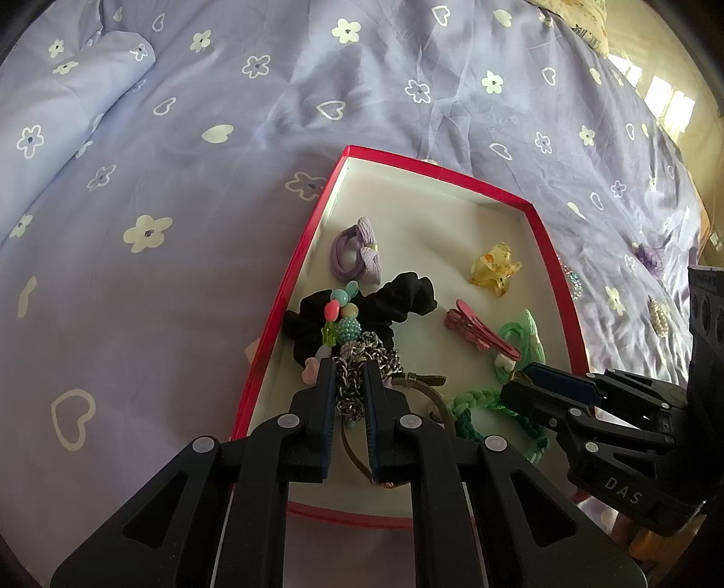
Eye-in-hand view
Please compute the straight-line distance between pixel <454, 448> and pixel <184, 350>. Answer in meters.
0.141 meters

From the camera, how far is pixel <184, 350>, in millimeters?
136 millimeters

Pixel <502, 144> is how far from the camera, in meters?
0.324 meters

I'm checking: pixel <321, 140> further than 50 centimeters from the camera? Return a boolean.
false

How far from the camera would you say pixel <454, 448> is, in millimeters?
70 millimeters

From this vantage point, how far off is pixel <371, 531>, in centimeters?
10.0 centimeters

